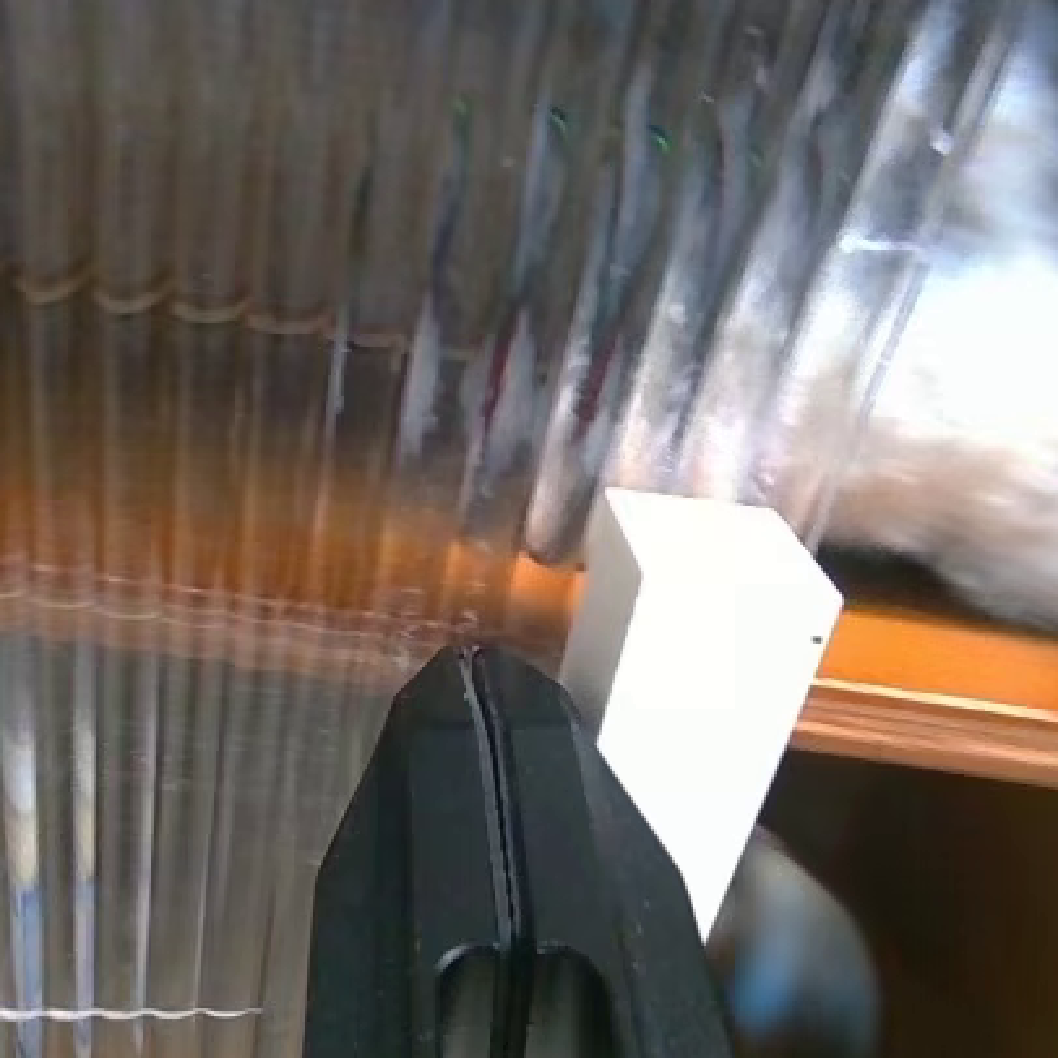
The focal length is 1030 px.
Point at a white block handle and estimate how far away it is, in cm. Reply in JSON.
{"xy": [702, 665], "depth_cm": 9.7}
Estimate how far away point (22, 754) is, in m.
0.137
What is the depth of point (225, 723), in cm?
13.5
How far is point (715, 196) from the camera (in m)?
0.100
